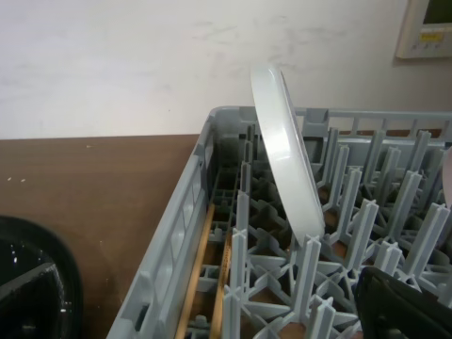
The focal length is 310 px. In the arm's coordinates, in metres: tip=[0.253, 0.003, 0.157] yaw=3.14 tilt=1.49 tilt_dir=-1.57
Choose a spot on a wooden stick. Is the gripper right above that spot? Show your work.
Wooden stick: at (185, 314)
Where the gripper would land: below the picture
Offset right in the picture ≈ -0.022 m
Offset up in the picture ≈ 0.093 m
Picture right, in the arm's axes = (cos(yaw), sin(yaw)) = (cos(3.14), sin(3.14)) = (-1.000, 0.002)
Picture up, in the arm's axes = (-sin(yaw), cos(yaw)) = (-0.002, -1.000)
Move = offset right · picture right + offset up · picture up = -0.022 · (-1.000, 0.002) + 0.093 · (-0.002, -1.000) = (0.022, -0.093) m
New position = tip + move = (0.253, 0.003) + (0.022, -0.093) = (0.275, -0.090) m
Distance to move = √(0.022² + (-0.093)²) = 0.096 m
Lined up (within 0.02 m)? 0.096 ≥ 0.02, so no
